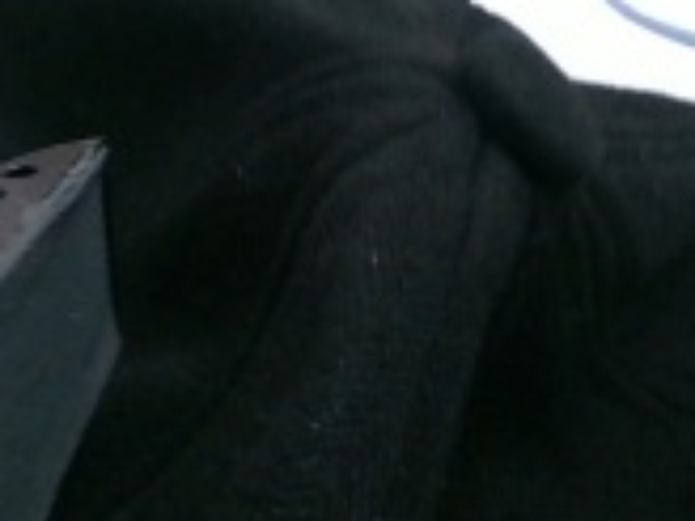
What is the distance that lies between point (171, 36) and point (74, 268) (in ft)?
0.209

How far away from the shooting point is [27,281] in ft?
0.254

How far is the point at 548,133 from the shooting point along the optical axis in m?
0.105

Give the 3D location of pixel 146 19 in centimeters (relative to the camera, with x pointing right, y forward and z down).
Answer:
(-3.2, 14.4, -3.9)

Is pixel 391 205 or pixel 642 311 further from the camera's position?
pixel 642 311

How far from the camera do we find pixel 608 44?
0.305 m

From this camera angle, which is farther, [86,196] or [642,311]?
[642,311]

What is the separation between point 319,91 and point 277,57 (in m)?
0.014

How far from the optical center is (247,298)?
0.351 feet

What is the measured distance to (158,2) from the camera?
0.468 ft

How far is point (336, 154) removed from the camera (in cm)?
10.2

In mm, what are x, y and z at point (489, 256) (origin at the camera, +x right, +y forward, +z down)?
(15, 99, -1)

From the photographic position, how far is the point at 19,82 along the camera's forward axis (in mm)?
161

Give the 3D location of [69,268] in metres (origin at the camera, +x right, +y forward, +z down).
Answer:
(-0.026, 0.086, 0.001)

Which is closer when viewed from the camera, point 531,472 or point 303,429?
point 303,429

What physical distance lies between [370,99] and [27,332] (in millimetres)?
48

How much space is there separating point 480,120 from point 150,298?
0.137 feet

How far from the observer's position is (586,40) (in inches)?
12.10

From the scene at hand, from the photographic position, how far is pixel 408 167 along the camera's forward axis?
99 mm

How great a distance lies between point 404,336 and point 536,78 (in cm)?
3.8
